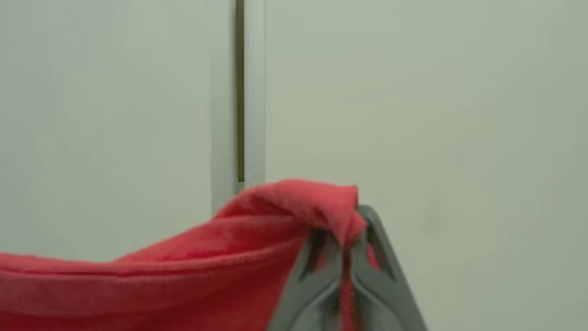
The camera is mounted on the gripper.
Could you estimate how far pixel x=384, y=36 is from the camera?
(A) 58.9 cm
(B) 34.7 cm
A

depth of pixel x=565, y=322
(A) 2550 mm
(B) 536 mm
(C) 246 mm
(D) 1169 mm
B

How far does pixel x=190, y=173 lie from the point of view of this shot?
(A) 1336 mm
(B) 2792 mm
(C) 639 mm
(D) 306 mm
C

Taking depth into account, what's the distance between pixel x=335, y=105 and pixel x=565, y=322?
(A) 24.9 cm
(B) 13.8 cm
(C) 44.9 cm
C

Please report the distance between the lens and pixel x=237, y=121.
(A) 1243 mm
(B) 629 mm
B

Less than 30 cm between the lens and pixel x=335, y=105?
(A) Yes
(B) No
B

